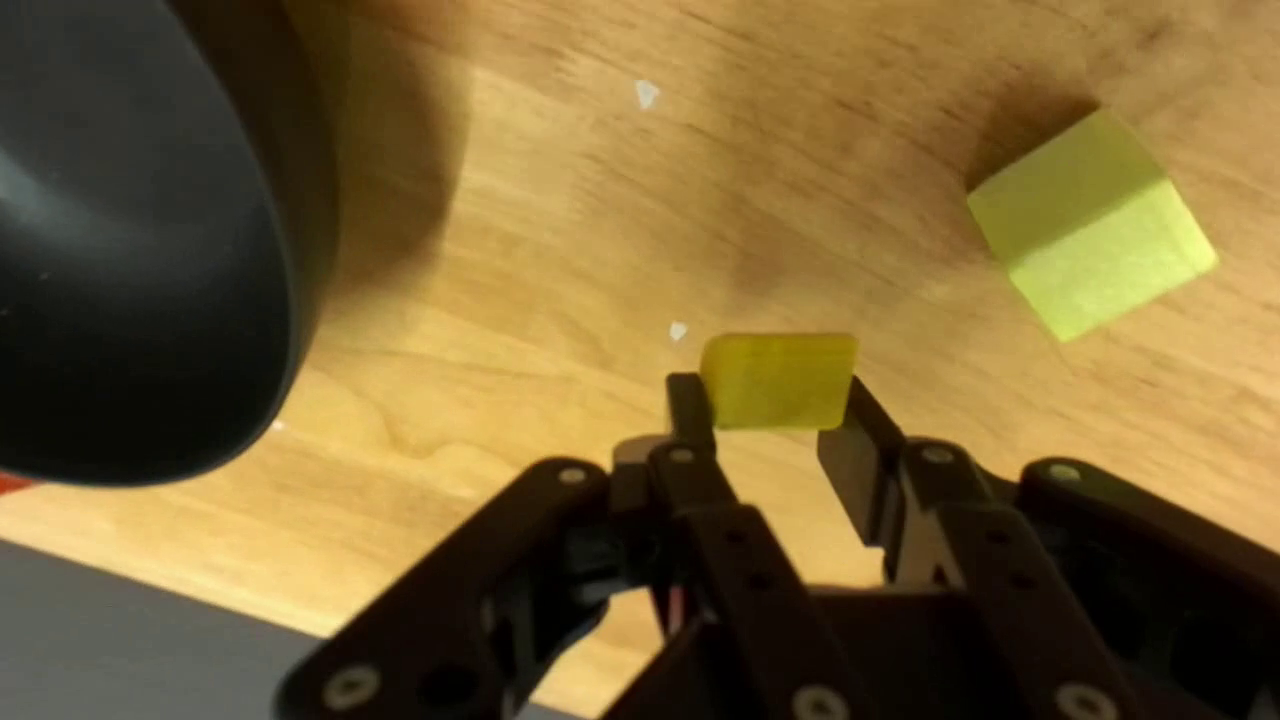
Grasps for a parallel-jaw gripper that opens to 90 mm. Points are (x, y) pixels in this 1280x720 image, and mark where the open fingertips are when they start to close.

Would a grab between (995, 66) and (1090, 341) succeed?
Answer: Yes

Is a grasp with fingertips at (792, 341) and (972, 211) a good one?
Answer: No

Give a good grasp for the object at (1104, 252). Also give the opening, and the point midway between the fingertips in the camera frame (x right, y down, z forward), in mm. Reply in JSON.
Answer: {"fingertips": [[956, 274], [1198, 128]], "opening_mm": 56, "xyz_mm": [99, -37, 172]}

